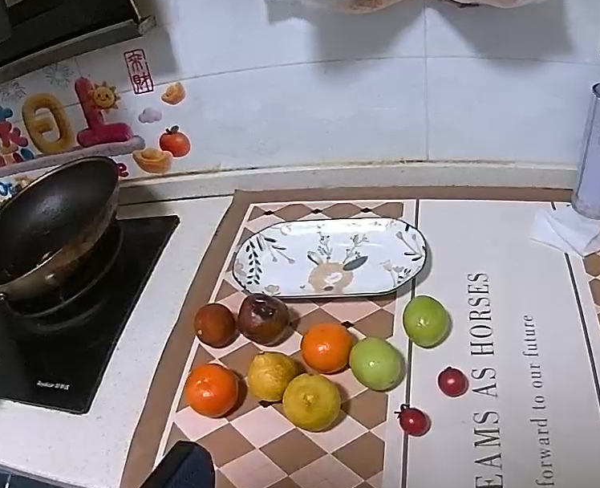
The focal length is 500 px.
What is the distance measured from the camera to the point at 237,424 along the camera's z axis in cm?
55.2

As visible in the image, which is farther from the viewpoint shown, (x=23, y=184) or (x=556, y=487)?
(x=23, y=184)

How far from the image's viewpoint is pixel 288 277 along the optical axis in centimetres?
71.1

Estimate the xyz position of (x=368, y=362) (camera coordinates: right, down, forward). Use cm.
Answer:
(7.4, 13.1, 53.6)

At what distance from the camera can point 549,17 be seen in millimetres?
594

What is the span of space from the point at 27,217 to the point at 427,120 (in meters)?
0.729

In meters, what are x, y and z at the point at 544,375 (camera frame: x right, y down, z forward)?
(0.281, 0.151, 0.512)

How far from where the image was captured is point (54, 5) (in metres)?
0.632

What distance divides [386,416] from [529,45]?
1.811ft

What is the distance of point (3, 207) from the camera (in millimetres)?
811

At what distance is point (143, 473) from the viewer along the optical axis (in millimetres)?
525

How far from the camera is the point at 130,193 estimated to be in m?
0.963

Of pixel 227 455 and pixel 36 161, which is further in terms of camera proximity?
pixel 36 161

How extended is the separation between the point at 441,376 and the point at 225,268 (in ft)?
1.241

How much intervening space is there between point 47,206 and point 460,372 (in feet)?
2.512

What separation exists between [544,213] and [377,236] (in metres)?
0.270

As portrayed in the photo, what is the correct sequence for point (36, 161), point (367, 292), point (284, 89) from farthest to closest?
point (36, 161) > point (284, 89) > point (367, 292)

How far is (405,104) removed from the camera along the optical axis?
29.47 inches

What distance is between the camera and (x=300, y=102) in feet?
2.569

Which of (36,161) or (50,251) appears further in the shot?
(36,161)

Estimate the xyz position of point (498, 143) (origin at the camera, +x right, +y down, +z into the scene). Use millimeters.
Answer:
(315, -171, 754)

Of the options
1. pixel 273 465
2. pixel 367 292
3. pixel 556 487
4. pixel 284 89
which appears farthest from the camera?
pixel 284 89

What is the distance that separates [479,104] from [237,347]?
506 millimetres
